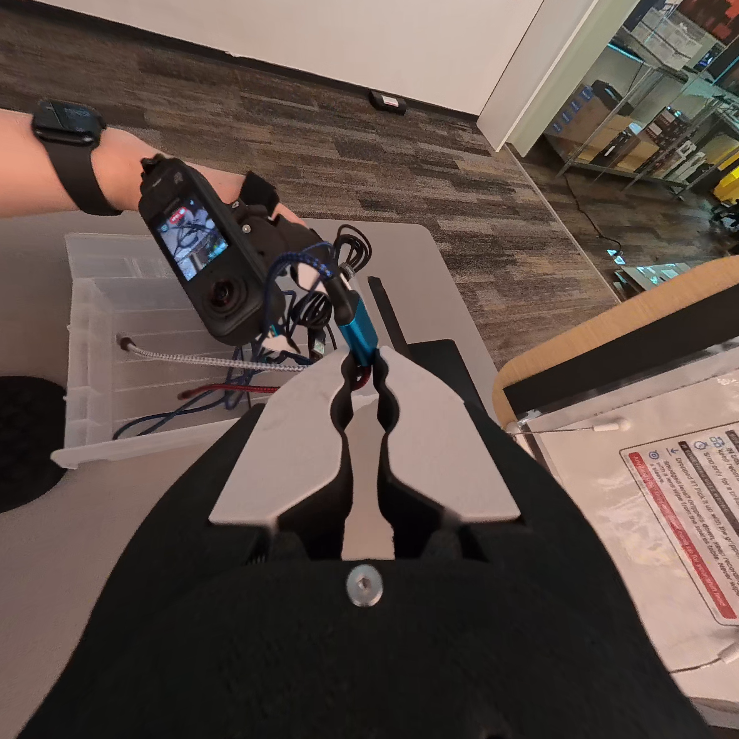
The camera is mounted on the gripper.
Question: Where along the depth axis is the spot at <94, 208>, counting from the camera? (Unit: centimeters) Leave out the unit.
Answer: 23.6

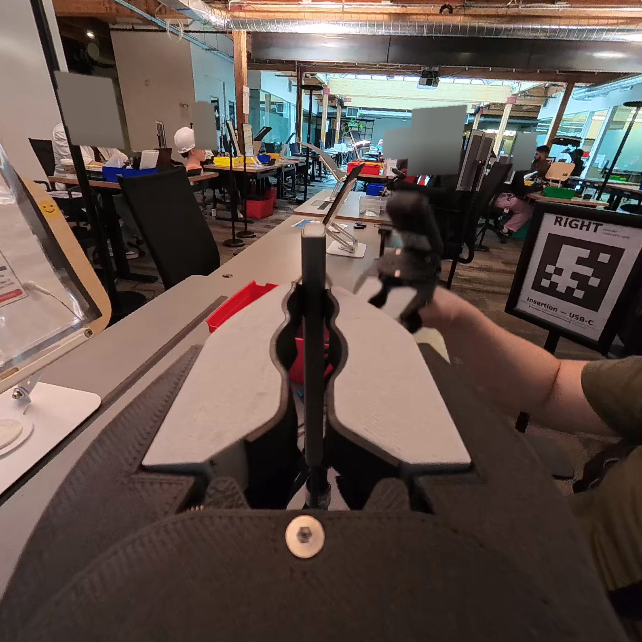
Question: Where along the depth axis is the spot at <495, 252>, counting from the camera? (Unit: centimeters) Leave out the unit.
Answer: 417.2

